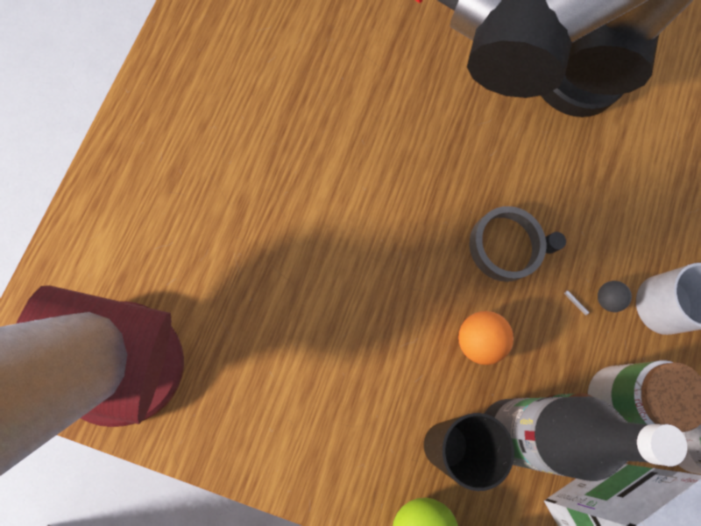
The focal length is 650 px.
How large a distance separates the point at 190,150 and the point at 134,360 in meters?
0.33

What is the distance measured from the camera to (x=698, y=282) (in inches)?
32.61

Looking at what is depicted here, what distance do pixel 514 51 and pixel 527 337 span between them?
0.35m

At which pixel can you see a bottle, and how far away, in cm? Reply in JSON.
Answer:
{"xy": [583, 437], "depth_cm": 57.1}

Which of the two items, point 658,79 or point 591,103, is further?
point 658,79

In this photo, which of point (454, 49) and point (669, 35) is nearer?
point (454, 49)

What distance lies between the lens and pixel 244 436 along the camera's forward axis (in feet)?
2.40

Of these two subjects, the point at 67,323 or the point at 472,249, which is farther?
the point at 472,249

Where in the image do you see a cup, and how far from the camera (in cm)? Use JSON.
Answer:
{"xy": [471, 451], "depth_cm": 75.1}

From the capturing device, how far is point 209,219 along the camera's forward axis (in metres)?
0.78

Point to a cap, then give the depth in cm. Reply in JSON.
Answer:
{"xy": [555, 242], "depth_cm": 81.9}

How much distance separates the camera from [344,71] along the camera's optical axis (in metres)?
0.85

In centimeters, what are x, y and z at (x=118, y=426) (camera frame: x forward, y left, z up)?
(68.5, 24.3, -17.1)

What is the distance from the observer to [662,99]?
0.92 metres

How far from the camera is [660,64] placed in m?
0.93

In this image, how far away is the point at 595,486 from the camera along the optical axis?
0.73 meters

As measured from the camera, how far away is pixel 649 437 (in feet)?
1.62

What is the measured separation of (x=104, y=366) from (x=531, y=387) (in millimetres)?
524

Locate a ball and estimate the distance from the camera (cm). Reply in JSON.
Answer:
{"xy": [614, 296], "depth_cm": 80.3}

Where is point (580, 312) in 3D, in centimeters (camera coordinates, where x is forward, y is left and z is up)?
(83.2, -29.3, -6.3)

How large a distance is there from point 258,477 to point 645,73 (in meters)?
0.65
